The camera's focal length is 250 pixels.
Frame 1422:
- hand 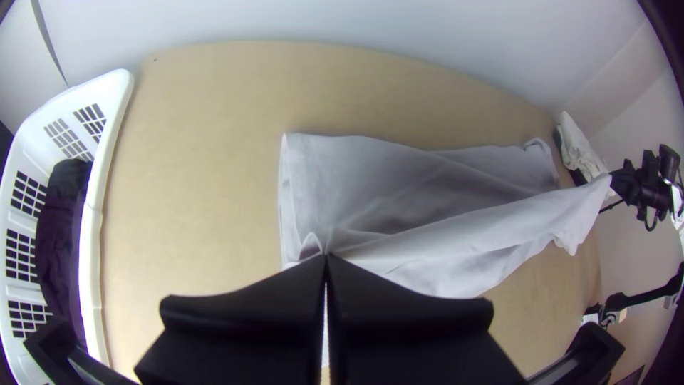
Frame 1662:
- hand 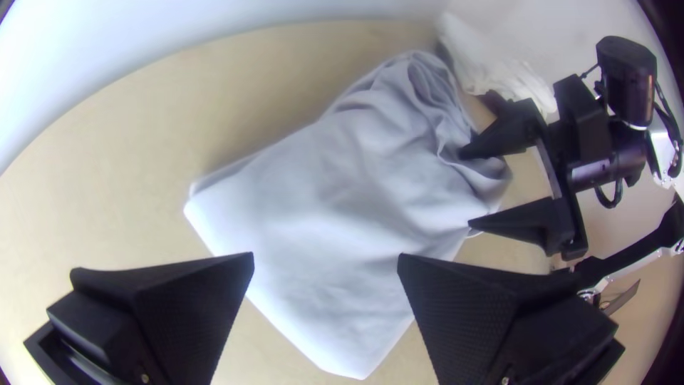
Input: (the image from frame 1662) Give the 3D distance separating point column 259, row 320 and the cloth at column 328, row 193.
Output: I'd say 113 millimetres.
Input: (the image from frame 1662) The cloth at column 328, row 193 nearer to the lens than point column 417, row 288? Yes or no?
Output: No.
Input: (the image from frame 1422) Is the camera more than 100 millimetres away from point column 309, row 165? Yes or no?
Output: Yes.
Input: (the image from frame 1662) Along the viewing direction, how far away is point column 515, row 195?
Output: I'd say 358 millimetres.
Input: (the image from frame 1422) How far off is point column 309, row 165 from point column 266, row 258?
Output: They're about 96 millimetres apart.
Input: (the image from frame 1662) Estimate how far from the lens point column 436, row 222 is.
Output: Looks like 189 millimetres.
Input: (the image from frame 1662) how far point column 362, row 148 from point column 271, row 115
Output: That's roughly 100 millimetres.
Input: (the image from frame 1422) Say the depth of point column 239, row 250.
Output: Point column 239, row 250 sits about 218 millimetres away.
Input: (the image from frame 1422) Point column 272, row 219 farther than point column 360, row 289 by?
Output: That's about 173 millimetres.
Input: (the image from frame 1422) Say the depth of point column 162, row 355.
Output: 32 millimetres.
